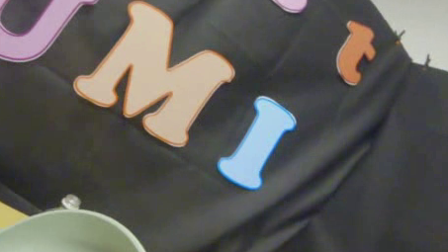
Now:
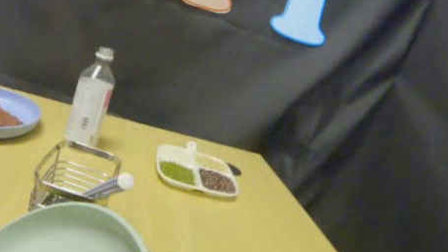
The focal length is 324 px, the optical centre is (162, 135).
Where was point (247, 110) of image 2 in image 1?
[177, 237]
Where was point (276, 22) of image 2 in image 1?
[223, 163]
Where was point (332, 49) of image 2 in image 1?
[265, 194]
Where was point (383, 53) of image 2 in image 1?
[310, 195]
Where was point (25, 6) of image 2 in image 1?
out of view
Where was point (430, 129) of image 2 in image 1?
out of view
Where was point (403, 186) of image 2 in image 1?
out of view
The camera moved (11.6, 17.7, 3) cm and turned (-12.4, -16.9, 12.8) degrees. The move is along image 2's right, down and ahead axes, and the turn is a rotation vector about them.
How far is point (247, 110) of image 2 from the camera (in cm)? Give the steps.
Match in image 1: (177, 237)
Lens distortion: too large to triangulate
Depth by eye ≈ 87.0 cm
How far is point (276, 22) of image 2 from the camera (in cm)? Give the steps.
Match in image 1: (223, 163)
Lens distortion: too large to triangulate
Depth by eye ≈ 78.1 cm
